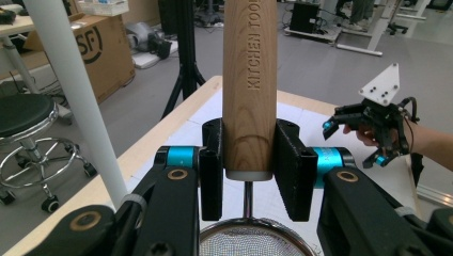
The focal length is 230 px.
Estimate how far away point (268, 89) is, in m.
0.097
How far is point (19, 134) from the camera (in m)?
0.876
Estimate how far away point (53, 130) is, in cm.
152.0
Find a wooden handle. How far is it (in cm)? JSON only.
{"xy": [250, 14], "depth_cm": 9.3}
